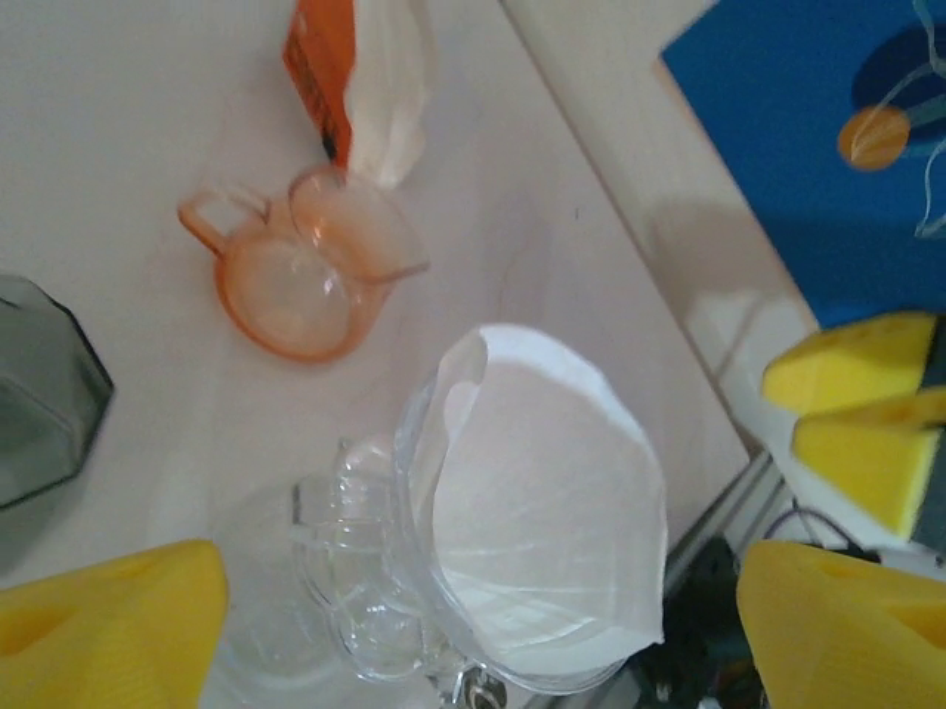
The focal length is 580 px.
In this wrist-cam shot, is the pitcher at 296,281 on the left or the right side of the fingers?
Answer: left
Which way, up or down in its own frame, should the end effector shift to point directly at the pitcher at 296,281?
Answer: down
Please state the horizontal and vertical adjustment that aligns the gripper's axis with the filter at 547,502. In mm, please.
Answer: right: 23 mm, down: 60 mm
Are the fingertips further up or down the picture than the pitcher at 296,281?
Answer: down
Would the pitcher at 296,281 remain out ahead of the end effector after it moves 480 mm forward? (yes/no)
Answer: no
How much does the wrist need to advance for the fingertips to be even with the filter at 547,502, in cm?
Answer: 8.8 cm
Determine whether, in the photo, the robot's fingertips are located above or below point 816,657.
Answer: above
